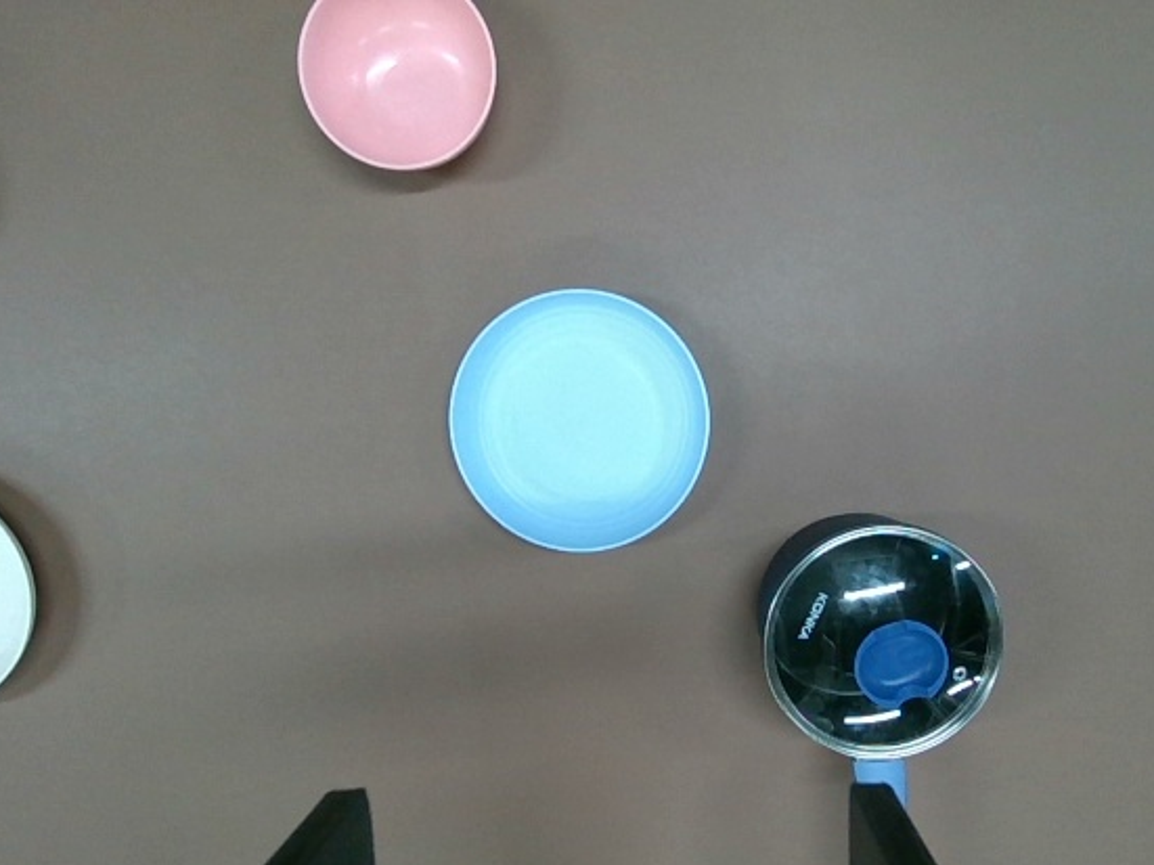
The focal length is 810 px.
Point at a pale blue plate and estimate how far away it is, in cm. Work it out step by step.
Pixel: (579, 398)
Edges: (580, 290), (580, 551)
Size in pixels = 551 - 290 = 261 px
Actual size ≈ 20.1 cm
Depth = focal length · actual size / size in pixels = 810 · 20.1 / 261 = 62.4 cm
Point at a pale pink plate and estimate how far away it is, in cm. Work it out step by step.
Pixel: (396, 74)
Edges: (302, 84), (495, 84)
Size in pixels = 495 - 302 = 193 px
Actual size ≈ 13.3 cm
Depth = focal length · actual size / size in pixels = 810 · 13.3 / 193 = 55.8 cm
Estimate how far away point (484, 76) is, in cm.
58.1
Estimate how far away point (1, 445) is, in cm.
64.7
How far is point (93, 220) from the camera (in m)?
0.624
